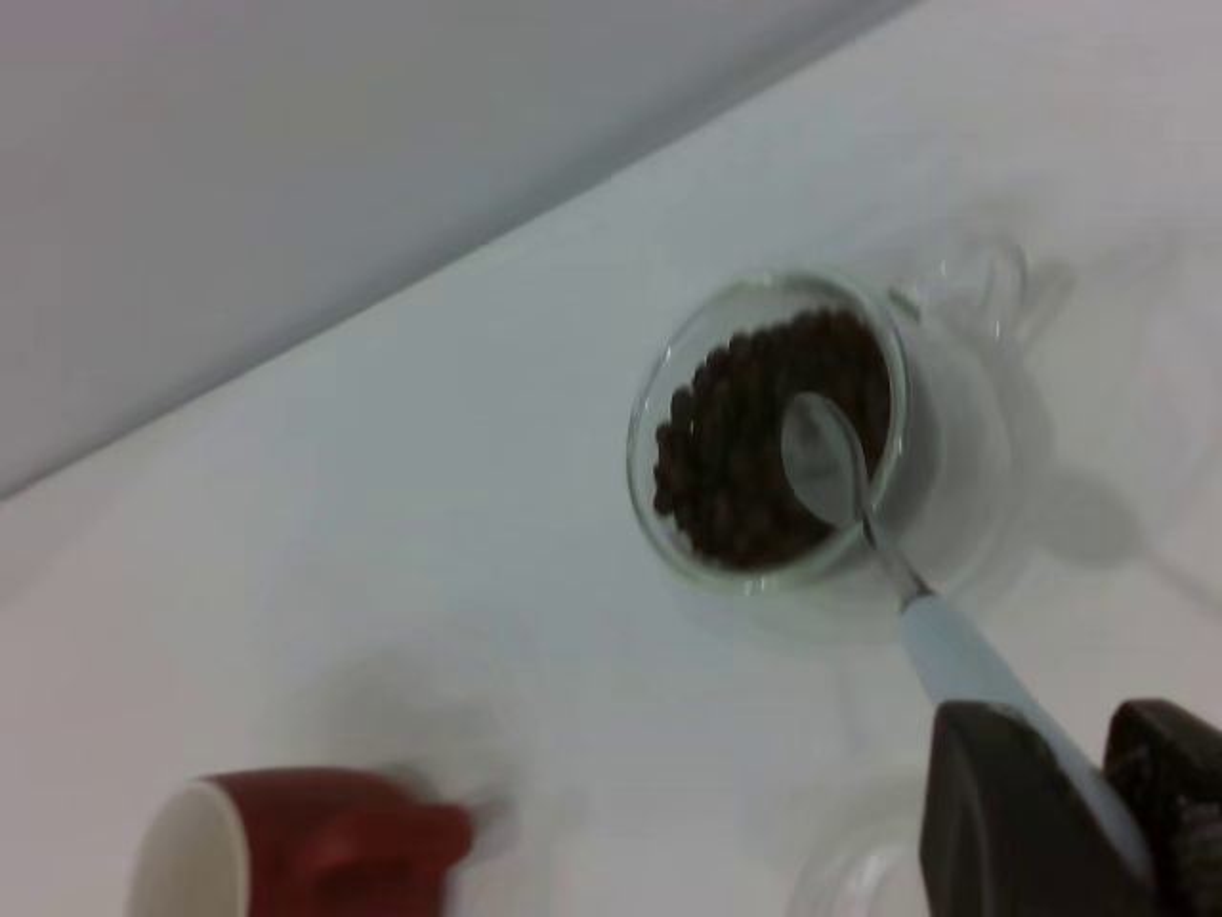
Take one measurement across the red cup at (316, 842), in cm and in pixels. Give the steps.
True span ~ 12.2 cm
Endpoints: (144, 842), (470, 842)
Span in the image = 470 - 144 = 326 px
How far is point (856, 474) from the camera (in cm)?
28.4
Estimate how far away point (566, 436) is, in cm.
46.5
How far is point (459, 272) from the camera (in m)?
0.539
